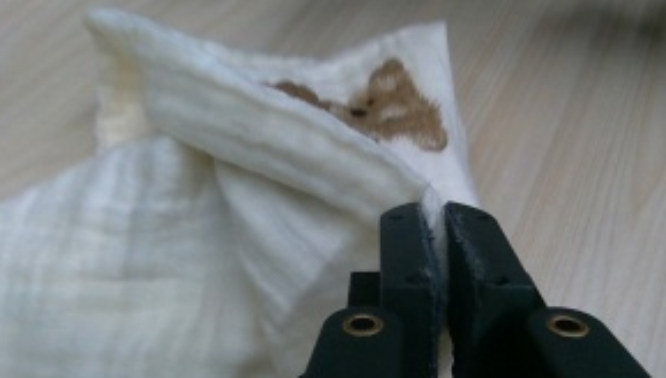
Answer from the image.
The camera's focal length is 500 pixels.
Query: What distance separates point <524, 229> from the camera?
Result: 16.9 cm
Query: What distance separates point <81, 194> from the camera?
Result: 12.9 cm
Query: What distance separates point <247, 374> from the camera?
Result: 10.2 cm
